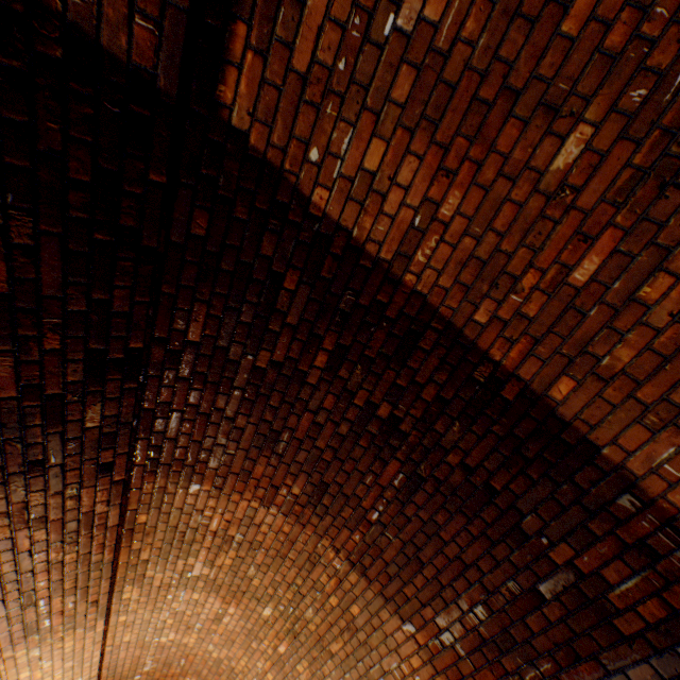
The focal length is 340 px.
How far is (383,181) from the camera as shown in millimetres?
1786

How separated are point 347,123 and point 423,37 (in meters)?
0.46

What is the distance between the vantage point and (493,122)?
5.29 ft

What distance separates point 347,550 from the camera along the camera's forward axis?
3.04 metres

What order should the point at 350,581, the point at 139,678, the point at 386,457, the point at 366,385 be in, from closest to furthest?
the point at 366,385, the point at 386,457, the point at 350,581, the point at 139,678

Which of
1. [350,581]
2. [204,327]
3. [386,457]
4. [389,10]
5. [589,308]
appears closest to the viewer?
[389,10]

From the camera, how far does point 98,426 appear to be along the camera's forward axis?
2158mm

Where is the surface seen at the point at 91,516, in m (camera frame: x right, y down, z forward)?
(-1.93, 1.37, 2.64)

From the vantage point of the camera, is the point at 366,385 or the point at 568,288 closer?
the point at 568,288

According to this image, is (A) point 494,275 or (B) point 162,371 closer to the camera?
(A) point 494,275

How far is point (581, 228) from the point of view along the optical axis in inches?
64.9

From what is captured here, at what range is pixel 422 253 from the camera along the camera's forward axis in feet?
6.33

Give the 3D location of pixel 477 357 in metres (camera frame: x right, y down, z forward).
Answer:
(0.83, 0.11, 2.04)

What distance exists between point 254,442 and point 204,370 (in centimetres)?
80

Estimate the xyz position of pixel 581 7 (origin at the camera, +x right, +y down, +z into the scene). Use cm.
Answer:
(99, -136, 139)

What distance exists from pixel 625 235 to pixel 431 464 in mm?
1726

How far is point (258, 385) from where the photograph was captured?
2469 millimetres

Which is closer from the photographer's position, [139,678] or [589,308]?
[589,308]

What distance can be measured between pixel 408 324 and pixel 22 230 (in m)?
1.90

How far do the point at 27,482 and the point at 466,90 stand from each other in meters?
3.33

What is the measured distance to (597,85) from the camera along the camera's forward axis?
146 cm

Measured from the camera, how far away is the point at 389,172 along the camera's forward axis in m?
1.77

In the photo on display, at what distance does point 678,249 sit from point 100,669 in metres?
7.81
